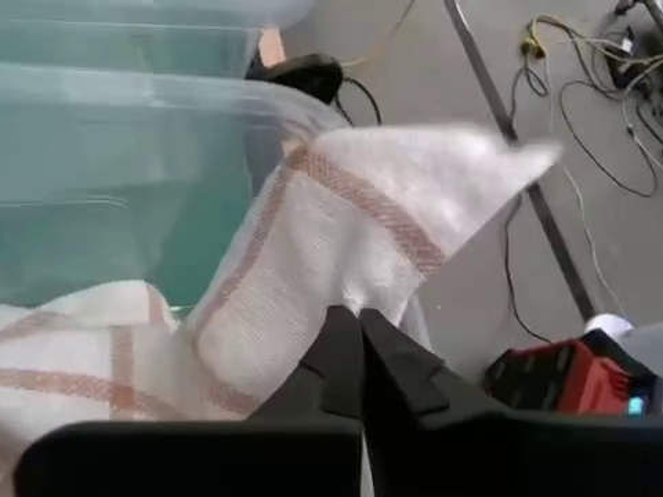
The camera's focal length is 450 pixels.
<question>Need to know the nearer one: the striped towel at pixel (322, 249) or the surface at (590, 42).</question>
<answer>The closer one is the striped towel at pixel (322, 249).</answer>
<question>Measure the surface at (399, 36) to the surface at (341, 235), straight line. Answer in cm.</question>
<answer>I'd say 175 cm.</answer>
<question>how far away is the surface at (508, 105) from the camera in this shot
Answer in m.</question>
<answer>About 1.78 m.</answer>
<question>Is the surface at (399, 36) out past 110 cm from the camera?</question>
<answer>yep</answer>
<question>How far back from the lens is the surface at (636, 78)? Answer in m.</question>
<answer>Close to 2.12 m.</answer>
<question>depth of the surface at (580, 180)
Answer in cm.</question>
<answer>Estimated at 178 cm.</answer>
